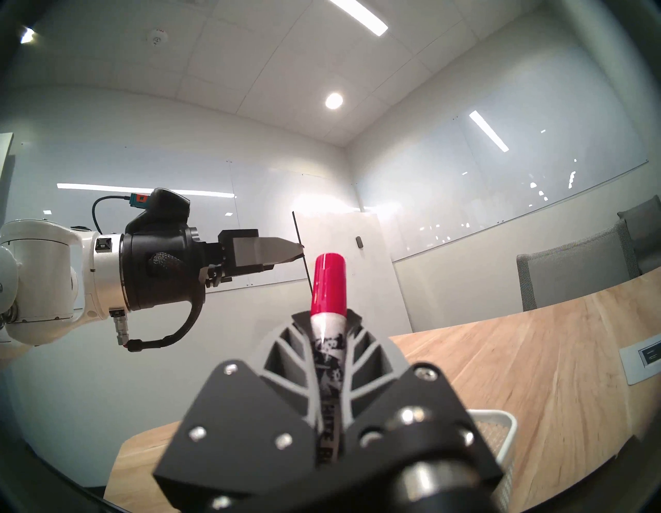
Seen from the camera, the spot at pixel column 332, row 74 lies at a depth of 234.1 centimetres.
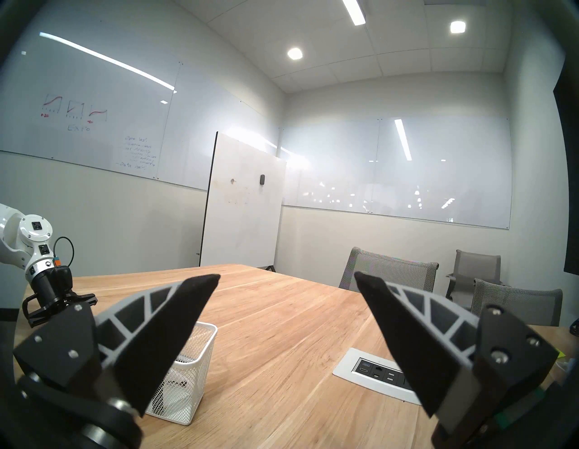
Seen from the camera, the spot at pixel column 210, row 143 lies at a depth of 239.6 centimetres.
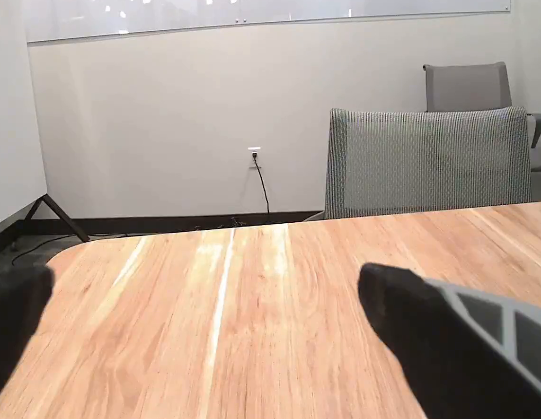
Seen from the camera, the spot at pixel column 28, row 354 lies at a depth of 51.3 centimetres.
